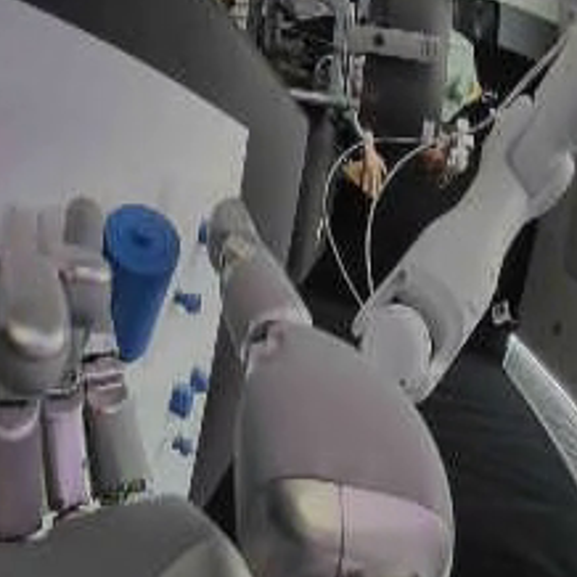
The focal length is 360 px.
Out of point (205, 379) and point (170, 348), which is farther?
point (205, 379)

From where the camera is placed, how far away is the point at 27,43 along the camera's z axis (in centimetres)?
9.6

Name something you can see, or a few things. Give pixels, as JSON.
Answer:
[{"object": "blue cylinder", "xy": [141, 281]}]

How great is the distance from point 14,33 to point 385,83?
4.447 ft

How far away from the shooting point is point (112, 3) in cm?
13.6

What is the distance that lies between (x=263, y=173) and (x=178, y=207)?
22.5cm

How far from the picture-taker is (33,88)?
0.10 m

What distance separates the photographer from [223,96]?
0.28 metres

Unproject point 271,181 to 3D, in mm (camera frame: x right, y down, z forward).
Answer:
(-20, -117, 488)

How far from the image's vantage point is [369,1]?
124.0cm

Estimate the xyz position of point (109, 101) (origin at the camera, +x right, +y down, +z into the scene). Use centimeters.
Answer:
(-8.3, -7.5, 14.9)

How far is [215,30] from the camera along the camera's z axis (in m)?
0.25

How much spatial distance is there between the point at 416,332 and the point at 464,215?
0.16m

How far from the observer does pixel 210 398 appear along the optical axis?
1.438 ft

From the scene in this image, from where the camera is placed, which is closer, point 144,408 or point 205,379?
point 144,408

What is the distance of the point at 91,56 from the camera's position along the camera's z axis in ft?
0.43

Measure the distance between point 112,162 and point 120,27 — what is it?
0.06 m

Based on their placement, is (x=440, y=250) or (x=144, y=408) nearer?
(x=144, y=408)
